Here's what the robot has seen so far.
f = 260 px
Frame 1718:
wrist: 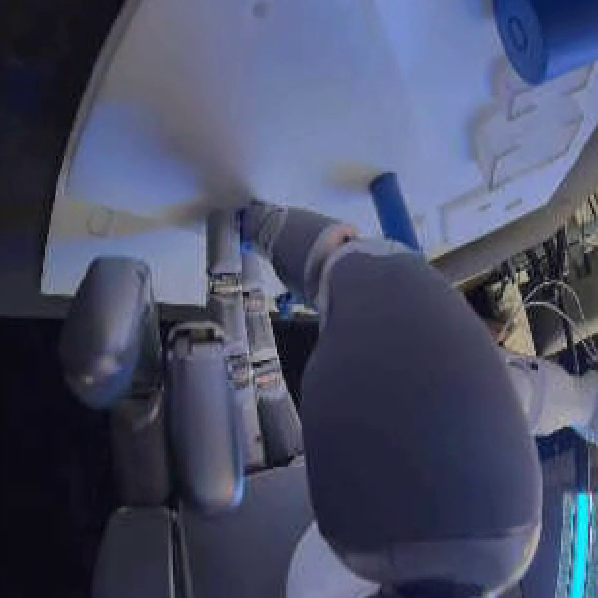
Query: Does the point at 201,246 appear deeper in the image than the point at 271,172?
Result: yes
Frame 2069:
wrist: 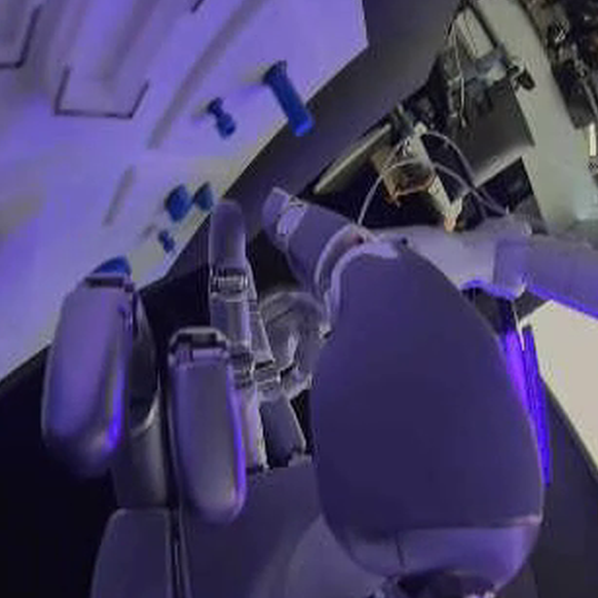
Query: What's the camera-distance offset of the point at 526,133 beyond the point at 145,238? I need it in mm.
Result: 703 mm
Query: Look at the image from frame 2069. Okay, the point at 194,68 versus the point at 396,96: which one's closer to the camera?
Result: the point at 194,68
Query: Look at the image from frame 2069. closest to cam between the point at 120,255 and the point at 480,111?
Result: the point at 120,255
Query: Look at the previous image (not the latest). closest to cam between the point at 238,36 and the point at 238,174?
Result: the point at 238,36
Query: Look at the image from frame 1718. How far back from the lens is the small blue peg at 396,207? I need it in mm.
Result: 123 mm
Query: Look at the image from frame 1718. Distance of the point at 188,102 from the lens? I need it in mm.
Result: 79 mm
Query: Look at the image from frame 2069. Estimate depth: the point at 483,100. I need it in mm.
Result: 999 mm
